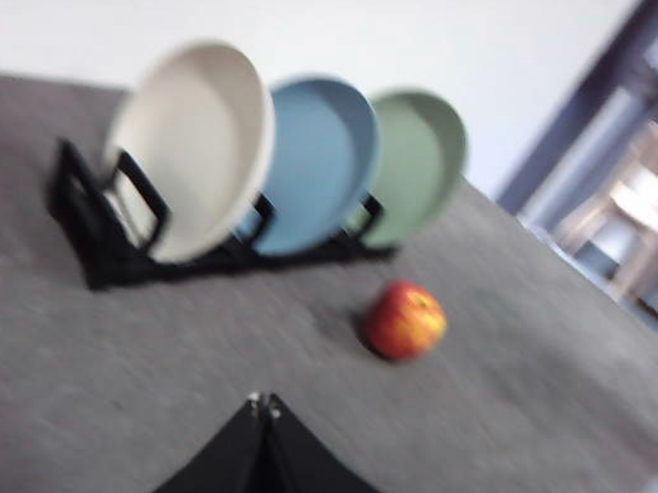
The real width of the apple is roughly 7.5 cm.
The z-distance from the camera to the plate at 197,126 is 53.3 cm.
